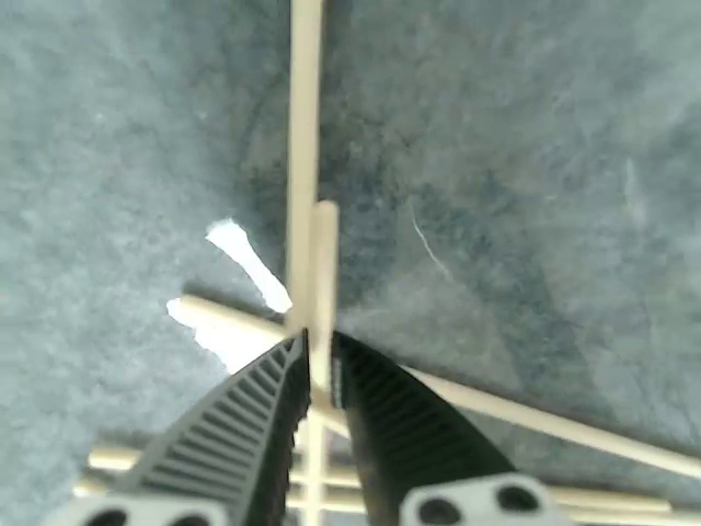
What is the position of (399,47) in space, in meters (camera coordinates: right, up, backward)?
(0.010, 0.044, -0.101)

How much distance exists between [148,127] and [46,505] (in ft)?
0.458

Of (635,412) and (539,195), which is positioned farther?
(635,412)

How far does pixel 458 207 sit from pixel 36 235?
10.1cm

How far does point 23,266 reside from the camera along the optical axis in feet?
0.404

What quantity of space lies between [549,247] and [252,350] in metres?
0.083

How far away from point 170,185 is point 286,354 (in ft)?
0.155

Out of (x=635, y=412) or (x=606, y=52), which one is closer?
(x=606, y=52)

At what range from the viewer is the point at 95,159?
4.36 inches

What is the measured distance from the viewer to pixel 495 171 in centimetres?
11.5

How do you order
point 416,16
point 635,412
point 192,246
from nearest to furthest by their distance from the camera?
1. point 416,16
2. point 192,246
3. point 635,412

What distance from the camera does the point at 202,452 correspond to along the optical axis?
0.086 metres

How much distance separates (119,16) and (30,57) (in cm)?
2.1

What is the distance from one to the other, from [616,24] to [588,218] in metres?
0.043

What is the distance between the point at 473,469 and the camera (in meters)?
0.082

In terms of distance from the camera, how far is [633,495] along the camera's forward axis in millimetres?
171

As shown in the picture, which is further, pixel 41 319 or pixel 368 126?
pixel 41 319

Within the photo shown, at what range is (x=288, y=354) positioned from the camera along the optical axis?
0.115 meters

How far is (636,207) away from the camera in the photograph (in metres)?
0.120

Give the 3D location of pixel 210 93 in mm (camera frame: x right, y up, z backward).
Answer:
(-29, 36, -105)

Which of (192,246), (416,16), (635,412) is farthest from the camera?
(635,412)

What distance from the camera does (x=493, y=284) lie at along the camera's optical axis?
130 millimetres

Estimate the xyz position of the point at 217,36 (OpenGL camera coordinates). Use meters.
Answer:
(-0.026, 0.045, -0.099)
